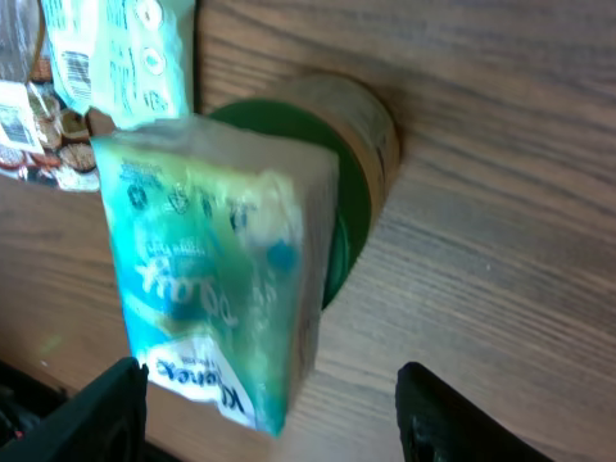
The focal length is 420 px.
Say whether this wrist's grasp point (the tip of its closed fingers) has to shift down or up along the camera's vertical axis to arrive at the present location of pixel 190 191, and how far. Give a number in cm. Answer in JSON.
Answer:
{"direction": "up", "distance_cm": 4.2}

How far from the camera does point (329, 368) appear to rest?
0.805 ft

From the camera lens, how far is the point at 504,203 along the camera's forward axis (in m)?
0.171

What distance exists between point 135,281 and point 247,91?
11.7 centimetres

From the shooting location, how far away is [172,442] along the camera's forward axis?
350mm

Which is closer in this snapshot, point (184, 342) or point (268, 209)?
point (268, 209)

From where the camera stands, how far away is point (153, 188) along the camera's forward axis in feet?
0.276

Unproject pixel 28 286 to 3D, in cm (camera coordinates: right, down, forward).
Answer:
(-22.7, 4.5, 32.2)

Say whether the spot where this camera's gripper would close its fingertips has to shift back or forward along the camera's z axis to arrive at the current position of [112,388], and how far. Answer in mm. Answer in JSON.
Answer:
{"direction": "back", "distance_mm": 20}

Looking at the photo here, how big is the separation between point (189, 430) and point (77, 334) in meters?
0.120

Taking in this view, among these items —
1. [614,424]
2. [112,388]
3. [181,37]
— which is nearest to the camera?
[112,388]

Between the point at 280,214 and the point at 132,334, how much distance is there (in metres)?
0.060

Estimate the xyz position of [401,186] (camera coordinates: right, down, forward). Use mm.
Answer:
(40, -19, 182)

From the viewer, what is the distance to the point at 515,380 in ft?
0.676

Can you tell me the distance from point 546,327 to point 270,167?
166 mm

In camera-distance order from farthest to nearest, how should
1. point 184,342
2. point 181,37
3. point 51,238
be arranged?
1. point 51,238
2. point 181,37
3. point 184,342

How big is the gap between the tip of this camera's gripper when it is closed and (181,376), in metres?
0.033

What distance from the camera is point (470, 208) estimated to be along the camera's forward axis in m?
0.176

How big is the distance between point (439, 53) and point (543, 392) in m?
0.163

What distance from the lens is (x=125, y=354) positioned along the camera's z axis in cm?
31.5

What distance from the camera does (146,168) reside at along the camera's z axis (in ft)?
0.273

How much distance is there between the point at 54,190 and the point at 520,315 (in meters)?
0.276

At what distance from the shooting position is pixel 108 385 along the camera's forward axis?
0.076 meters

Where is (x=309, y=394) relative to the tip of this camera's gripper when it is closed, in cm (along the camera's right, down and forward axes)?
(0.7, 6.8, 16.7)

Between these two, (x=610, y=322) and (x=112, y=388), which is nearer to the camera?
(x=112, y=388)

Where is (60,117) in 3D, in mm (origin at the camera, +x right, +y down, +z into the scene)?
(-131, -60, 211)

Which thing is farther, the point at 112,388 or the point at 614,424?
the point at 614,424
